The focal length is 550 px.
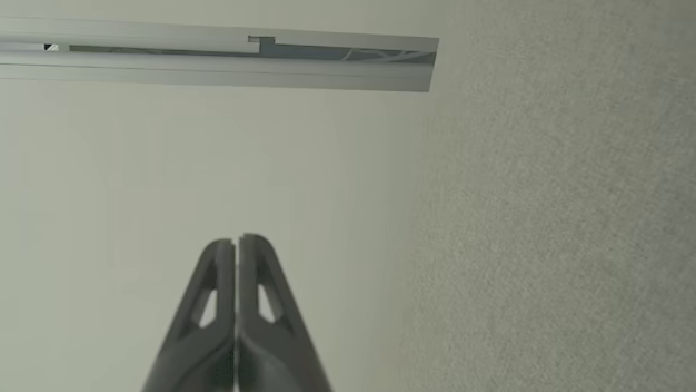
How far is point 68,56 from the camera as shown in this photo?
0.655 m

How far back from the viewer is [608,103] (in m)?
0.226

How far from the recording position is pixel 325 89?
0.728m

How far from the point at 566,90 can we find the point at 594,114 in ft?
0.075

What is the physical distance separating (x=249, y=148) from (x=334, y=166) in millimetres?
118

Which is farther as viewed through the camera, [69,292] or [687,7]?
[69,292]

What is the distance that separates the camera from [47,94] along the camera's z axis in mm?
666

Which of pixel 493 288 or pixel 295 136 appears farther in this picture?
pixel 295 136

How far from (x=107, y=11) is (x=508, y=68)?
1.736 feet

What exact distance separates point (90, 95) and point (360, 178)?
1.253 ft

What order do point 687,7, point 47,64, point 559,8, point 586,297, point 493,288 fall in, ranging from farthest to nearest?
1. point 47,64
2. point 493,288
3. point 559,8
4. point 586,297
5. point 687,7

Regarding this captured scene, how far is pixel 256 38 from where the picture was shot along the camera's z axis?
2.261 feet

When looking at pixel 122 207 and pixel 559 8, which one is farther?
pixel 122 207

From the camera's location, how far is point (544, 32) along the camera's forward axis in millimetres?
275

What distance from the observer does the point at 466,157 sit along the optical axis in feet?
1.156

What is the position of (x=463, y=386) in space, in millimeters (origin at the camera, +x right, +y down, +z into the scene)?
(63, 108, 329)

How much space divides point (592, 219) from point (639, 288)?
34mm

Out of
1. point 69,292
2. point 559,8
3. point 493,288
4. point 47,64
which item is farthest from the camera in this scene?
point 69,292

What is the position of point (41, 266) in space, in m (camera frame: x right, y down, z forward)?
(-0.456, 0.106, 0.754)

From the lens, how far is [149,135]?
71.0 cm

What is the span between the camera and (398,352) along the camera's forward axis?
1.511 ft

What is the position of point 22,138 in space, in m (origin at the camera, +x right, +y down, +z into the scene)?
(-0.439, -0.079, 0.680)

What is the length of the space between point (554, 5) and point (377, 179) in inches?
20.59
